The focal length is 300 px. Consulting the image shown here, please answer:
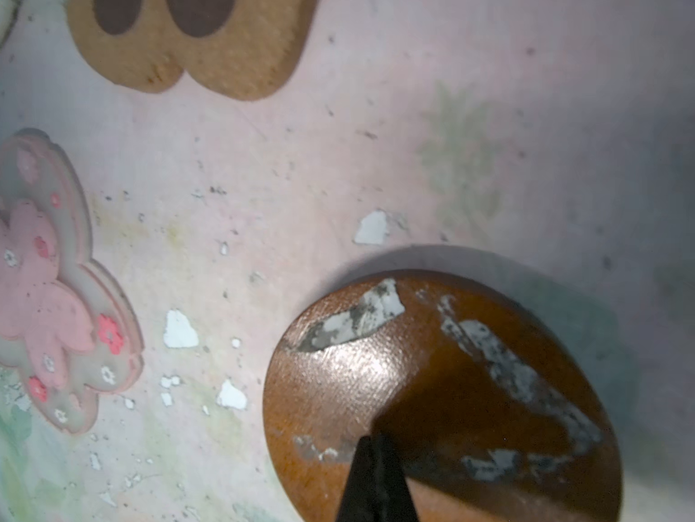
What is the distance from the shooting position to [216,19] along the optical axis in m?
0.10

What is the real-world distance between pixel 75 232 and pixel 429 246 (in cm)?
16.3

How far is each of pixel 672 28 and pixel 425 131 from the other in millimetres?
53

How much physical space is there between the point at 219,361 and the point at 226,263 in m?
0.04

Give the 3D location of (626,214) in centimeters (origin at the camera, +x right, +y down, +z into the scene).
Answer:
(6.7, -1.0, 6.8)

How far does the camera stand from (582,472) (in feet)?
0.23

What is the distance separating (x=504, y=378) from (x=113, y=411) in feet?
0.66

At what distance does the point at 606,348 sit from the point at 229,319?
0.415 ft

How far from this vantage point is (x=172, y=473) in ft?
0.53

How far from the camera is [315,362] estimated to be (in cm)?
9.4

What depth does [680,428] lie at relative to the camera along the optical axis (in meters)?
0.07

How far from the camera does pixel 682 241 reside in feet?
0.21

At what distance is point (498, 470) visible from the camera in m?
0.08

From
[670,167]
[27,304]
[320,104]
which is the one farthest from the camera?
[27,304]

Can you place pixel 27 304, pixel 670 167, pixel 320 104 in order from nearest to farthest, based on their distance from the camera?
pixel 670 167
pixel 320 104
pixel 27 304

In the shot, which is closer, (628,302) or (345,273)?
(628,302)

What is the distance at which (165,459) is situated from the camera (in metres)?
0.16

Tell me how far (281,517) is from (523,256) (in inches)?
5.71

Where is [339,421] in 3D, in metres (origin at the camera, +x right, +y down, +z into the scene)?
(-0.002, 0.046, 0.093)

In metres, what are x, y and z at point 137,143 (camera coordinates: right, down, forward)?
(-0.081, -0.043, 0.129)

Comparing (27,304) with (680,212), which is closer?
(680,212)

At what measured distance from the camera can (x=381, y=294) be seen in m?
0.08

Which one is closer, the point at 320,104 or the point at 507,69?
the point at 507,69
